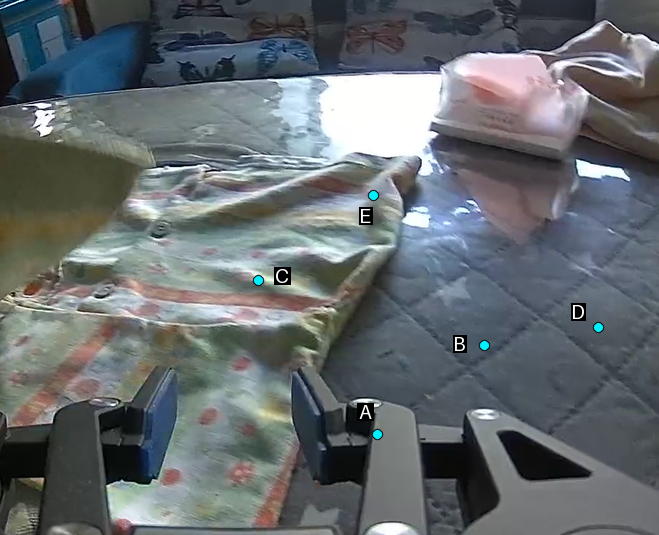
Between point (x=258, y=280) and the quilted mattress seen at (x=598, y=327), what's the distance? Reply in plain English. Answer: 19.6 centimeters
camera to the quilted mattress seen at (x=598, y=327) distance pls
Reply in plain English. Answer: The camera is 26.5 centimeters from the quilted mattress seen at (x=598, y=327).
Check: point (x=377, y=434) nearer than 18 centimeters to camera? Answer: Yes.
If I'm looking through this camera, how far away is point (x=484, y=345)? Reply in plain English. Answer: Roughly 26.6 centimeters from the viewpoint.
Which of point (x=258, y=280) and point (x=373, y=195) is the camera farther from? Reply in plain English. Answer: Point (x=373, y=195) is deeper.
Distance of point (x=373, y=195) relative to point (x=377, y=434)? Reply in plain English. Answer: About 29.8 centimeters apart.
